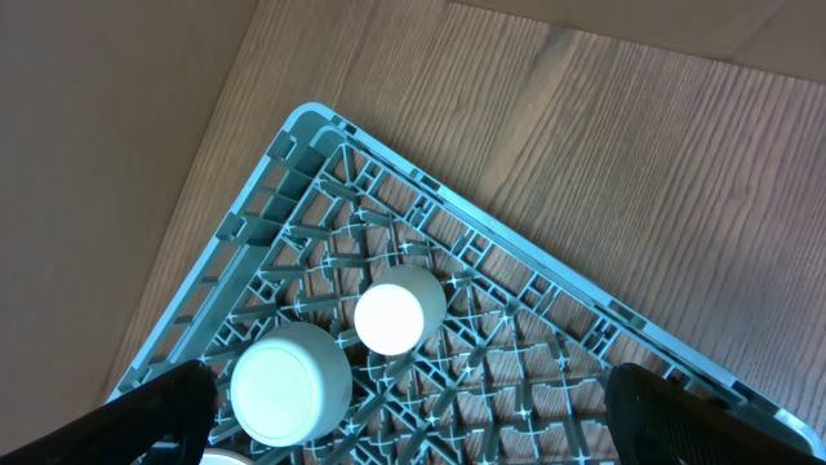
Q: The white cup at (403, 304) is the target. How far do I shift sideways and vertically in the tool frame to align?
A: left by 0.6 cm, down by 11.9 cm
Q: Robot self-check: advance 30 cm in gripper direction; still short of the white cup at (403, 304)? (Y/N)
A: N
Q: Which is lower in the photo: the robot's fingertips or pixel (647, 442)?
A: pixel (647, 442)
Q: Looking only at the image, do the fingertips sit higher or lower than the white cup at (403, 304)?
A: lower
